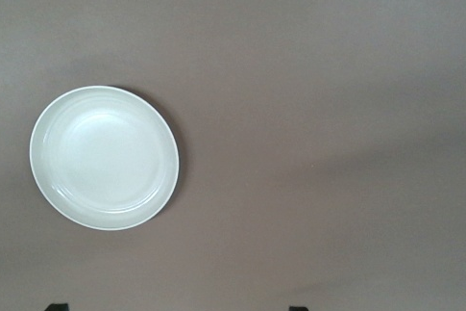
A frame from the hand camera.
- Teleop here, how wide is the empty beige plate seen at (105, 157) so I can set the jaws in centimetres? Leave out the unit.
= 19.9
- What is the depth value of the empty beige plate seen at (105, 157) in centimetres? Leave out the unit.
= 51.0
